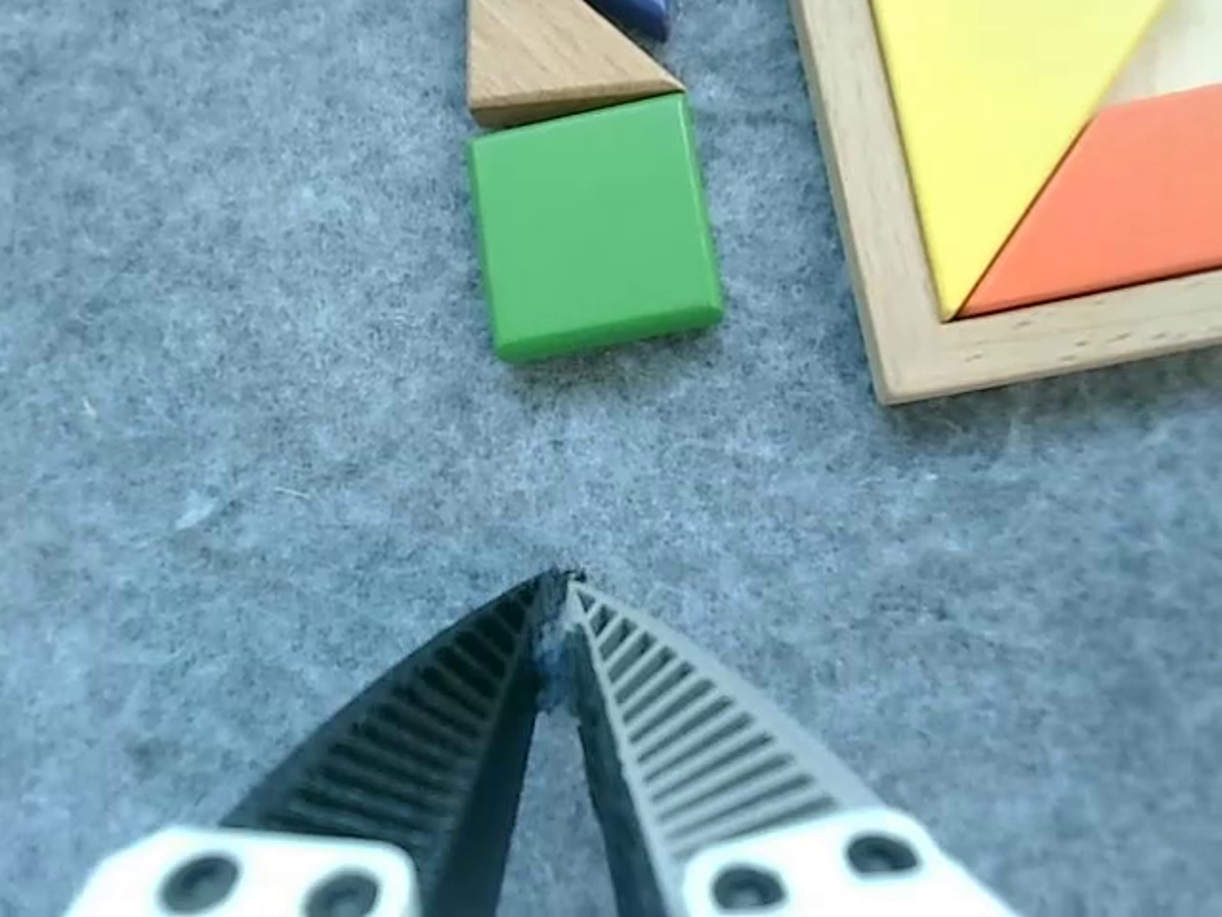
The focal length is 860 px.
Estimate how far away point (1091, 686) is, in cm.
12.2
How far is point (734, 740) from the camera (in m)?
0.089
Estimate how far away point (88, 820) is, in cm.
13.9
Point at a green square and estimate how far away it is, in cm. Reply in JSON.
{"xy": [596, 228], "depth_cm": 12.8}
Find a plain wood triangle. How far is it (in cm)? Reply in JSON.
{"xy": [564, 58], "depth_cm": 13.1}
